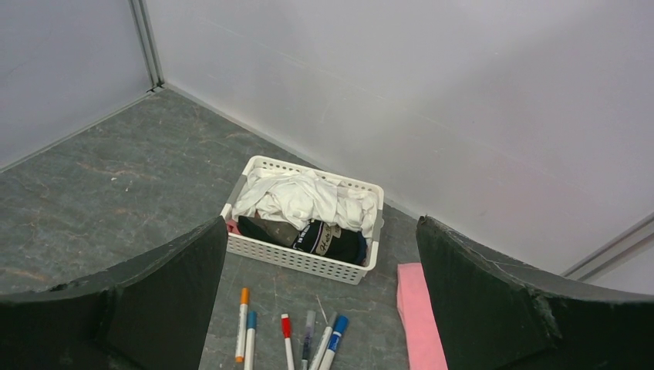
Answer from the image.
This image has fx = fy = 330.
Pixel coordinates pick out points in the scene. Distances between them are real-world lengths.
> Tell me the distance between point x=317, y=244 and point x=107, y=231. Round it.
0.41 meters
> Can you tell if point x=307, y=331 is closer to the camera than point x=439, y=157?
Yes
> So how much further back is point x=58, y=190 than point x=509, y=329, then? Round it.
0.62 meters
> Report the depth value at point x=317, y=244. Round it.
0.61 meters
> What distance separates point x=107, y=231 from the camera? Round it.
0.65 meters
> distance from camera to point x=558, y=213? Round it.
0.63 meters
